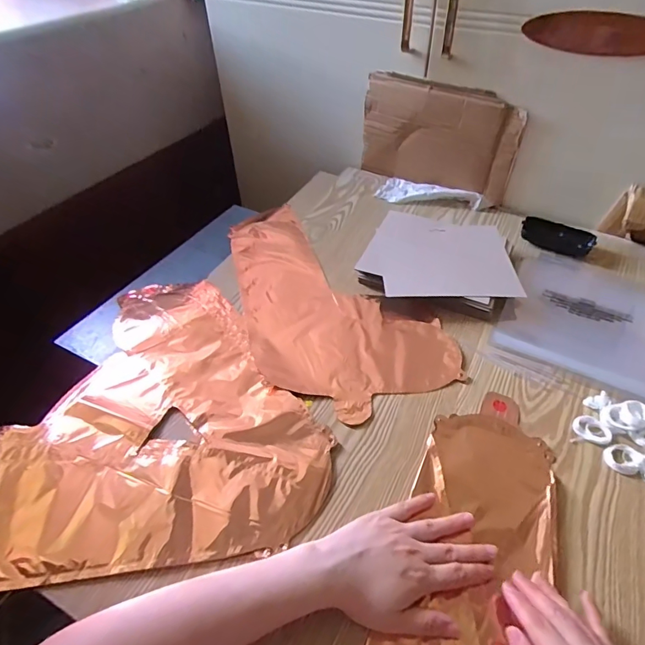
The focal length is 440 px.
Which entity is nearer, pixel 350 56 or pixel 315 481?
pixel 315 481

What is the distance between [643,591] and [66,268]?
1.005m

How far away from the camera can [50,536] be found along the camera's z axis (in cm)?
41.8

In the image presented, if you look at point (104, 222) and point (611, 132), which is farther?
point (104, 222)

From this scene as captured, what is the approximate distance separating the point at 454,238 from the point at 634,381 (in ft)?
1.036

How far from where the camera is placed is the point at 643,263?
26.93 inches

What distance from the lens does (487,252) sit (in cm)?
66.4

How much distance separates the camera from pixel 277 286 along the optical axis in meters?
0.661

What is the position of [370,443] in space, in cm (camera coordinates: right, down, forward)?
(5.2, 13.1, 47.1)

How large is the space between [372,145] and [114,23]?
70.2cm

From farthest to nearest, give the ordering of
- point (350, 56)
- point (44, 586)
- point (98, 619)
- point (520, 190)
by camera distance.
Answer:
point (350, 56) > point (520, 190) > point (44, 586) > point (98, 619)

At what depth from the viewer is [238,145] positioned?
3.772ft

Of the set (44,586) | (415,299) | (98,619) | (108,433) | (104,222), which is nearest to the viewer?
(98,619)

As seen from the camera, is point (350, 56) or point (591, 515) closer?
point (591, 515)

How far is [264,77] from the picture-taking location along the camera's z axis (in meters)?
1.174

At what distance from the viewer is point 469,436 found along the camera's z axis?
46.9 cm

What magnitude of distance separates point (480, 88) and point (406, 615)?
2.378 feet

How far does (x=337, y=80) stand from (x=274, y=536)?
136.6 centimetres

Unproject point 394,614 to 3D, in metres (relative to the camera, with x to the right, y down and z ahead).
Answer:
(0.057, 0.230, 0.342)

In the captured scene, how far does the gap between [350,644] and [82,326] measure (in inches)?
20.70

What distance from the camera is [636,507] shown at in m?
0.416

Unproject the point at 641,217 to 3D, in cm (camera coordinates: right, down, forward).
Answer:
(48.6, -16.0, 65.3)

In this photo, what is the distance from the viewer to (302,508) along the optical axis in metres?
0.421
